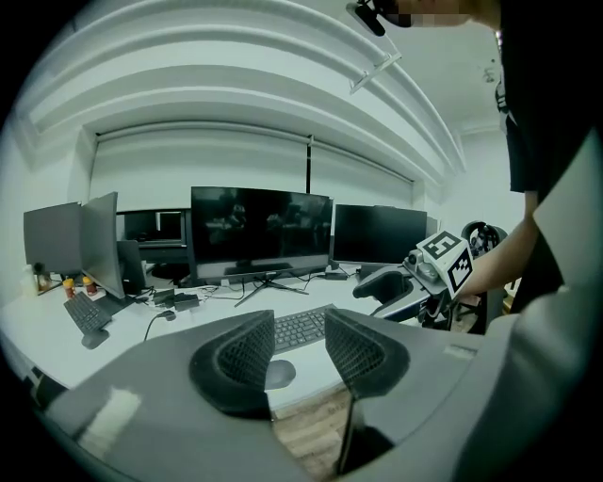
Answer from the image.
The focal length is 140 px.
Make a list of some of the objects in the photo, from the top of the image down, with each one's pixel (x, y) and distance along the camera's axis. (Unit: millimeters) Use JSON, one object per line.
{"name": "black computer monitor", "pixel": [236, 232], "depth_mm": 527}
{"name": "black computer monitor", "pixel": [363, 234], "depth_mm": 730}
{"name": "black power adapter", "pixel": [330, 276], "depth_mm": 822}
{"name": "black keyboard", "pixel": [293, 331], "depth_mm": 387}

